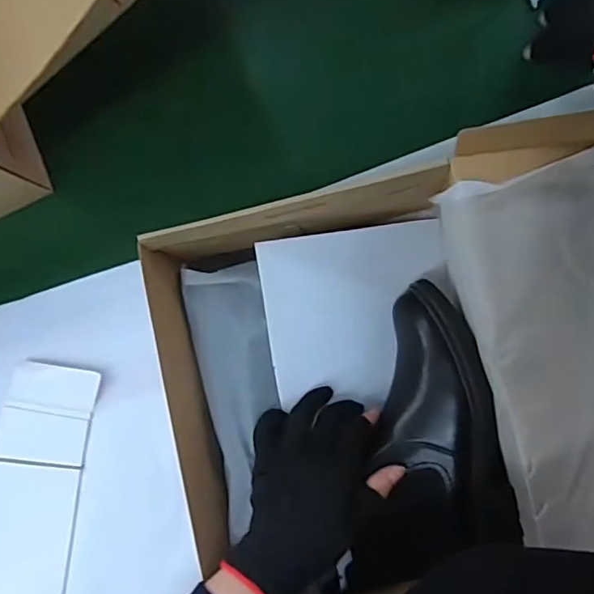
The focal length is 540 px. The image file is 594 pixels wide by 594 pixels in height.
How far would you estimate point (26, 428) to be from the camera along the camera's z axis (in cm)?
57.2

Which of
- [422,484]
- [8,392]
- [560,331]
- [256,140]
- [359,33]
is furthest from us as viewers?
[256,140]

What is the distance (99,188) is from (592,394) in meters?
0.622

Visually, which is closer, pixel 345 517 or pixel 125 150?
pixel 345 517

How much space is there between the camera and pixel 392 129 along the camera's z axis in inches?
26.76

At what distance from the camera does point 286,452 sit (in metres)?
0.416

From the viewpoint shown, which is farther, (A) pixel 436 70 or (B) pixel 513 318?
(A) pixel 436 70

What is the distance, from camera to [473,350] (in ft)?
1.351

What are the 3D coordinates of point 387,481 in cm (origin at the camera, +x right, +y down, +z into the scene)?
(7.2, 14.7, 41.5)

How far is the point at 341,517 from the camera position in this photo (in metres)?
0.408

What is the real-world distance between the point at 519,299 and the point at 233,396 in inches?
9.46

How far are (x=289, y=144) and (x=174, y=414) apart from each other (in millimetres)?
427

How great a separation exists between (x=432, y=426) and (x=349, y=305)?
13.0 cm

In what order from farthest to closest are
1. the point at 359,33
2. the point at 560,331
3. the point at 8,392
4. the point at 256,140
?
the point at 256,140
the point at 359,33
the point at 8,392
the point at 560,331

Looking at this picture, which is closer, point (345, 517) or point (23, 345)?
point (345, 517)

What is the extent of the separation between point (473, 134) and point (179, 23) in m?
0.437

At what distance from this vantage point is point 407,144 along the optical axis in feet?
2.220

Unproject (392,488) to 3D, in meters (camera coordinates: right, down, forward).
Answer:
(0.076, 0.153, 0.414)

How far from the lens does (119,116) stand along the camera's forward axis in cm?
70.3

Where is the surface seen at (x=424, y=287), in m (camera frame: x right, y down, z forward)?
(0.110, -0.007, 0.456)

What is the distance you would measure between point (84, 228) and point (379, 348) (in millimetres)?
451

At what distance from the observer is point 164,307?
1.474 feet

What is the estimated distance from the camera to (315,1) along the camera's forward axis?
2.160ft
